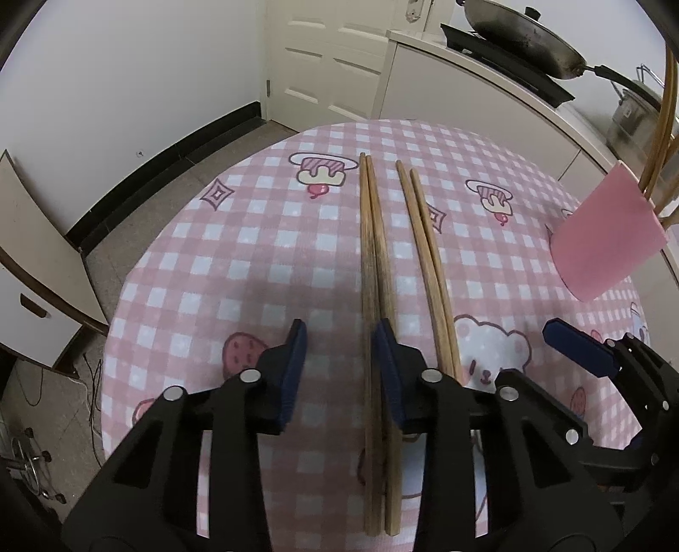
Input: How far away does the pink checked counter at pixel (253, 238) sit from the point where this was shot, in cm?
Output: That's 15.3 cm.
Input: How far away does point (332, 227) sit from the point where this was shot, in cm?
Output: That's 16.4 cm.
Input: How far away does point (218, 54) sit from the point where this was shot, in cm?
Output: That's 91.6 cm.
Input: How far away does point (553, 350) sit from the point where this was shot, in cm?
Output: That's 13.5 cm.
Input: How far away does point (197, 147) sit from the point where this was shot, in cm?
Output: That's 122.1 cm.
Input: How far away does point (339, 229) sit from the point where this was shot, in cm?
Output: That's 16.4 cm.
